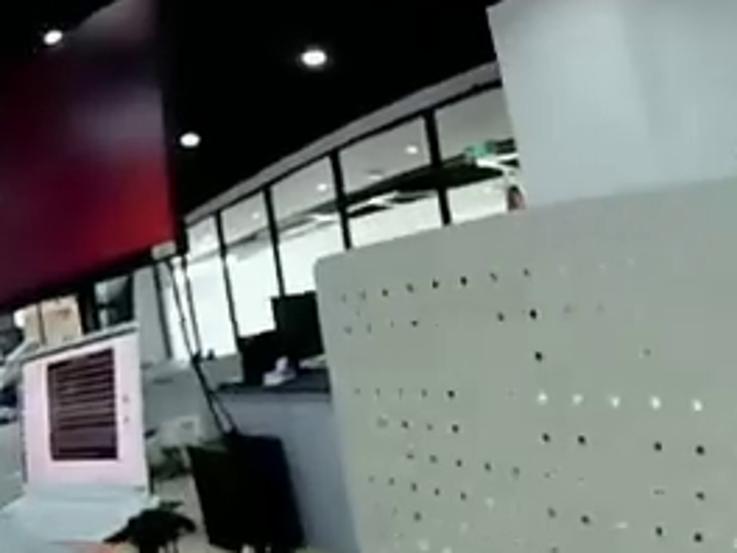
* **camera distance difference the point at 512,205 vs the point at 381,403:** 2.25 m
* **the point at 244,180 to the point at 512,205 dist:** 3.62 m
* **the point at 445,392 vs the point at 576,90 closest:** the point at 445,392
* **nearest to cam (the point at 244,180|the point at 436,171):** the point at 436,171
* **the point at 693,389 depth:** 0.28 m
